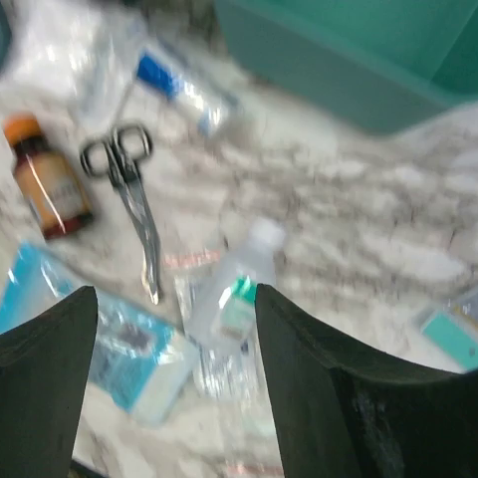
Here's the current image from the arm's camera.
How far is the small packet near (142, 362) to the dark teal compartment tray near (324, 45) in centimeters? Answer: 25.8 centimeters
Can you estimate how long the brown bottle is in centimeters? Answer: 10.3 centimeters
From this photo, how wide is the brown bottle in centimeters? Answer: 4.1 centimeters
